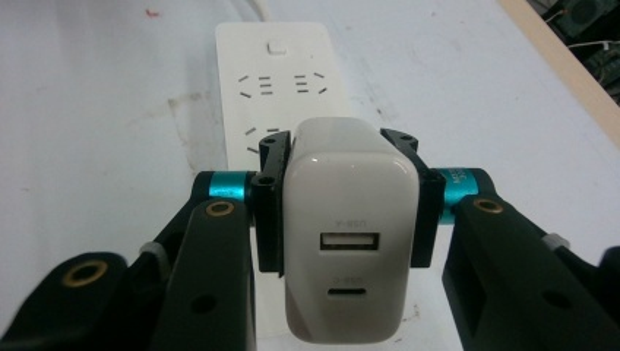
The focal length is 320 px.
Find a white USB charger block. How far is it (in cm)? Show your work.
Position in the image: (351, 183)
Endpoints: (284, 230), (413, 230)
Span in pixels = 413 - 284 = 129 px
Real span ~ 3.3 cm
Distance = focal length * real span / span in pixels = 320 * 3.3 / 129 = 8.2 cm
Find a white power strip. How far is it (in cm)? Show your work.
Position in the image: (281, 84)
Endpoints: (222, 98), (342, 87)
Span in pixels = sqrt((342 - 222)**2 + (98 - 87)**2) = 121 px
Real span ~ 8.4 cm
Distance = focal length * real span / span in pixels = 320 * 8.4 / 121 = 22.2 cm
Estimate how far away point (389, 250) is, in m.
0.08
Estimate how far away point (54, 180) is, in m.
0.20
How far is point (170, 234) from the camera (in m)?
0.08
